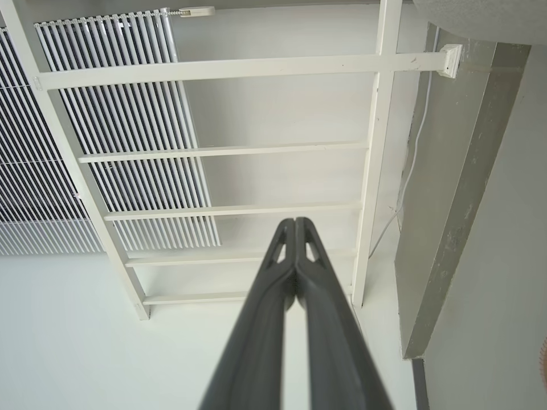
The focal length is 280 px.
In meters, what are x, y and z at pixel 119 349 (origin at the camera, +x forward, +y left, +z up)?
(1.109, 0.609, -0.574)

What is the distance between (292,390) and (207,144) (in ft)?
3.11

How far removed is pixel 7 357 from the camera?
44.27 inches

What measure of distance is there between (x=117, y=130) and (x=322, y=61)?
612 mm

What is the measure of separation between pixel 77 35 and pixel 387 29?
77.4 cm

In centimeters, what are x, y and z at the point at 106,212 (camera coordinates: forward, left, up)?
(90.9, 53.6, -2.3)

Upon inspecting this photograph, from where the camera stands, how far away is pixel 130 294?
107.0 centimetres

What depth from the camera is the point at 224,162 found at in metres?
1.05

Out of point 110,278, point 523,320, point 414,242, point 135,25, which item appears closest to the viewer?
point 523,320

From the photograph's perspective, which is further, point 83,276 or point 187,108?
point 83,276

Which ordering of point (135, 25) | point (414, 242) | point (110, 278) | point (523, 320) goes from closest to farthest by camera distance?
point (523, 320) → point (135, 25) → point (414, 242) → point (110, 278)

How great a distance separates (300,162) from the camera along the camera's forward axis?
1041 mm

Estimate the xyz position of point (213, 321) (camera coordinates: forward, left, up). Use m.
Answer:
(1.118, 0.239, -0.465)

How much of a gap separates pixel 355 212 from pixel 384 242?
0.17m

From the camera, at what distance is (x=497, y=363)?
2.069ft

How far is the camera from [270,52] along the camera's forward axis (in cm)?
86.2

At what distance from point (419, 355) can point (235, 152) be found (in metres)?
1.00

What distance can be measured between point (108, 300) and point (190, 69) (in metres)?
1.01

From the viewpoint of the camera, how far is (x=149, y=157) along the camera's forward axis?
823 mm

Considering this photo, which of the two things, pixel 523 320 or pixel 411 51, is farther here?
pixel 411 51

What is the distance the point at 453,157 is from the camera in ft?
2.17

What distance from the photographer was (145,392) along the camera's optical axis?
3.447 feet
